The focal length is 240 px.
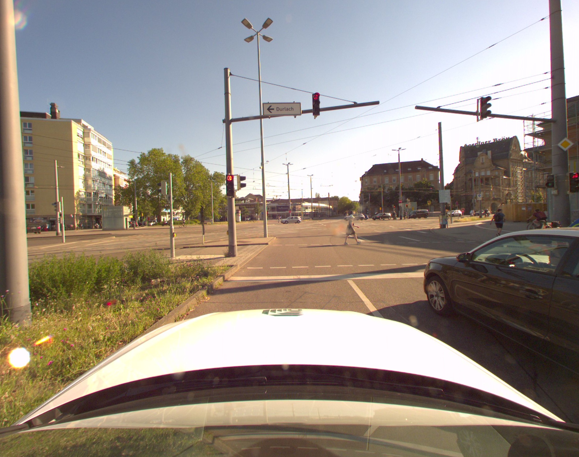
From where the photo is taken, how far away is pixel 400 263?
797 cm

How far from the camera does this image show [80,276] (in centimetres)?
472

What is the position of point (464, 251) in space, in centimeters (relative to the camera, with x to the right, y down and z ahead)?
(224, 29, 326)

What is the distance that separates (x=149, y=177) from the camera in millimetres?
60713

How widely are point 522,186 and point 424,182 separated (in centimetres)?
4527

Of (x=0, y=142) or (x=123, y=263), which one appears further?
(x=123, y=263)

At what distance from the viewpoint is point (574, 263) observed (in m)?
2.23

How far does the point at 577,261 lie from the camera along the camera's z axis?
2.23 m

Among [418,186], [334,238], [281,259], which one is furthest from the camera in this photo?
[418,186]

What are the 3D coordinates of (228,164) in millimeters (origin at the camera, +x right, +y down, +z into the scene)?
(-2360, -2456, 9282)

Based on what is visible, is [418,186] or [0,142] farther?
[418,186]

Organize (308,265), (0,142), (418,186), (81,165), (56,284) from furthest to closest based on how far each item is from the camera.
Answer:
(418,186) > (81,165) > (308,265) > (56,284) > (0,142)

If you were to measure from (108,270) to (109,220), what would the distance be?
155ft

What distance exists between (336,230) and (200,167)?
5882cm

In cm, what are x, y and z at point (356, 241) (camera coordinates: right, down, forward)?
(364, 70, 1369)

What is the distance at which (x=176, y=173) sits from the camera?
57376mm

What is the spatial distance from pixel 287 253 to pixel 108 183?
2834 inches

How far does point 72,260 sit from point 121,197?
63109 mm

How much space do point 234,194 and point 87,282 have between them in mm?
5571

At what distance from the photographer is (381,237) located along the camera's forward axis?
17309mm

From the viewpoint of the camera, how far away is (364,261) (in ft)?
27.2

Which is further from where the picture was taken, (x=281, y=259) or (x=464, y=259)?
(x=281, y=259)

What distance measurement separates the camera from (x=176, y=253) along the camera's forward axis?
1098 centimetres
